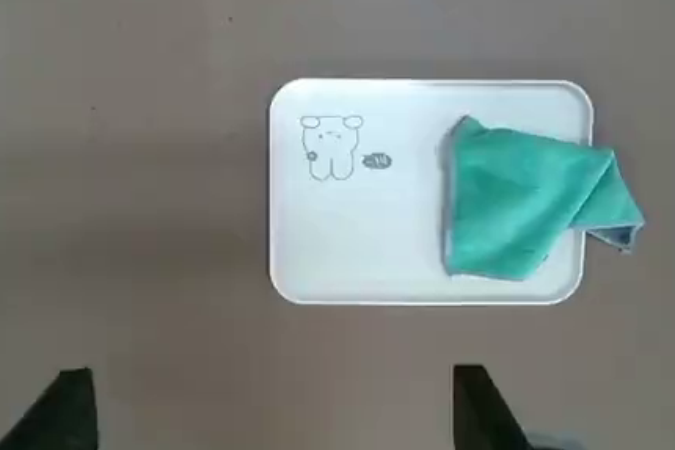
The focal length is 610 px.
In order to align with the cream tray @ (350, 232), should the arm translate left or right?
right
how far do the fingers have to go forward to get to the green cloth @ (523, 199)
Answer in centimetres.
about 40.0 centimeters
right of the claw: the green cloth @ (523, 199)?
yes
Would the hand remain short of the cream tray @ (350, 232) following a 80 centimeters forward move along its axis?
no
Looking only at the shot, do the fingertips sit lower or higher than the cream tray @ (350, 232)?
lower
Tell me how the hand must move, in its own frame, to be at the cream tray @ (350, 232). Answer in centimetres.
4.4 centimeters right, 7.0 centimeters down and 43.6 centimeters forward
